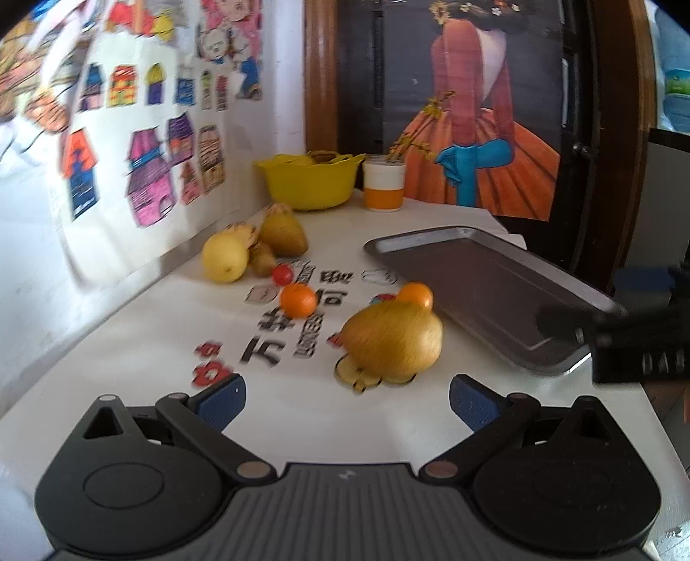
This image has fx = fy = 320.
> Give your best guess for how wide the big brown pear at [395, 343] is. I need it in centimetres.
About 6.4 centimetres.
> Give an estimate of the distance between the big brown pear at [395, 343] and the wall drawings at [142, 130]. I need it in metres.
About 0.335 metres.
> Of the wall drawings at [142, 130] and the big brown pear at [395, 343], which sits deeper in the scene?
The wall drawings.
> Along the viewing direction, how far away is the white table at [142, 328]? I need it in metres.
About 0.247 metres.
